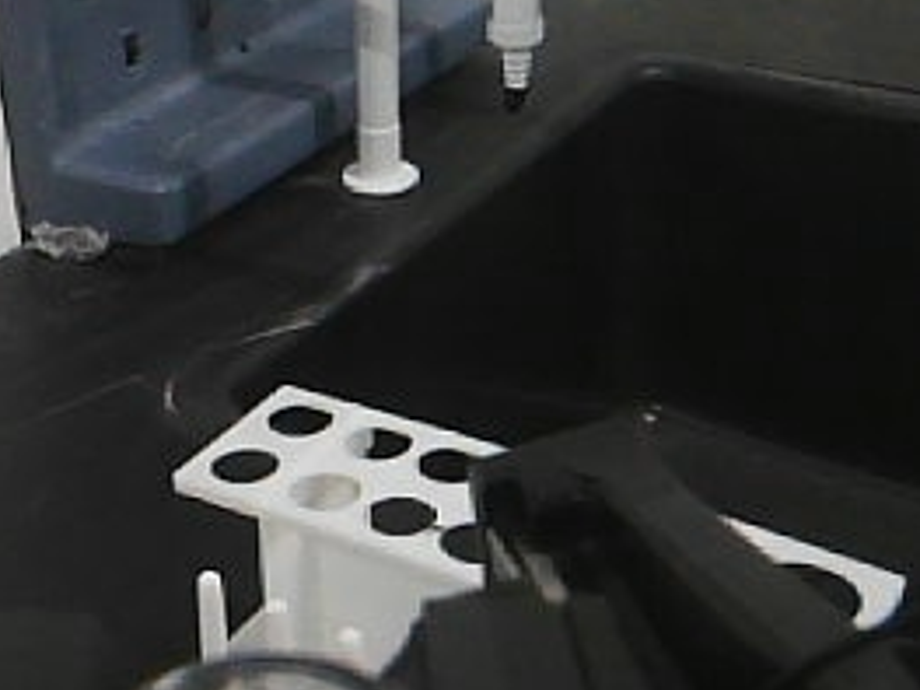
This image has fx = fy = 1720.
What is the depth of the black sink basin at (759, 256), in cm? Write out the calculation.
Real size ≈ 22.5 cm
Opposite edges: (732, 431), (787, 81)
Apparent size = sqrt((787 - 732)^2 + (431 - 81)^2) = 354 px
Depth = focal length * real size / apparent size = 1720 * 22.5 / 354 = 109.3 cm
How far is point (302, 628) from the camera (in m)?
0.578
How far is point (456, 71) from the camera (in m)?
1.143
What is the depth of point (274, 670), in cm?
10.2
